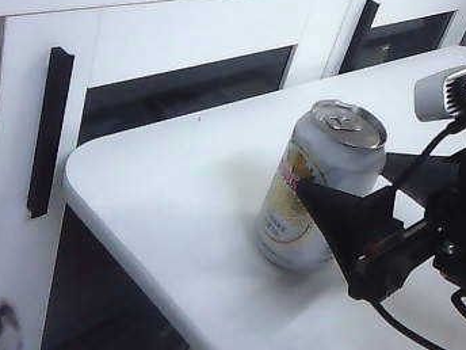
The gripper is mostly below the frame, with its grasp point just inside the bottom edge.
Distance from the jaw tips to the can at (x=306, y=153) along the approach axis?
25.7cm
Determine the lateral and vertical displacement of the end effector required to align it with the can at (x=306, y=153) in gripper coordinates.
Right: 0.5cm, then down: 14.4cm
